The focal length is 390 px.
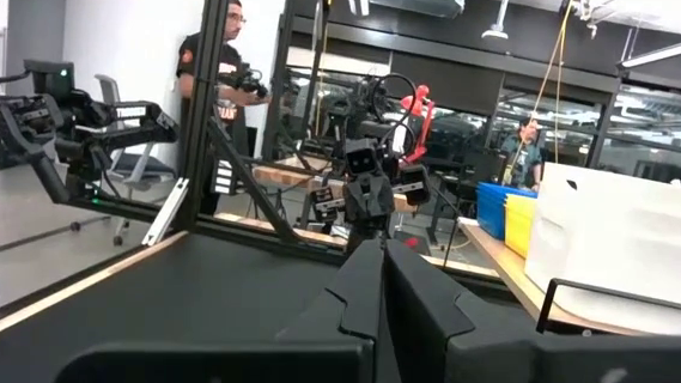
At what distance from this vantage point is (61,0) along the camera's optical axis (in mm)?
3223

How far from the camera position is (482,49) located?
12.602 ft

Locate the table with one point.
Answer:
[514,267]

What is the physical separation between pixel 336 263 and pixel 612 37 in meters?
4.342

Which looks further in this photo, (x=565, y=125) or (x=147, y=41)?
(x=565, y=125)

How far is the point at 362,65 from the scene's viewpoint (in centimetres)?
394.4

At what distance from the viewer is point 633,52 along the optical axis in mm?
3722

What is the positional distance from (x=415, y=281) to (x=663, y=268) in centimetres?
33.5

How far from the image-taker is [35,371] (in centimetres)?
35.7

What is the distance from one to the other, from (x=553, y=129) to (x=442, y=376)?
4385mm

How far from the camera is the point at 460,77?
12.707 feet

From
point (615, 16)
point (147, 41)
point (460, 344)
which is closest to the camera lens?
point (460, 344)

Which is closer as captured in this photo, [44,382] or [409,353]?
[409,353]

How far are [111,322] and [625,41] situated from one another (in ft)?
15.679

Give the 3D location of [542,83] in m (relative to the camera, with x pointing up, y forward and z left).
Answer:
(1.079, 3.821, -2.016)

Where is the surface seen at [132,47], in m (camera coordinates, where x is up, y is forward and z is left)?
(1.168, 3.210, 1.684)

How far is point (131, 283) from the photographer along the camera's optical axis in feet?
1.788

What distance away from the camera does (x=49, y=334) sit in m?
0.408
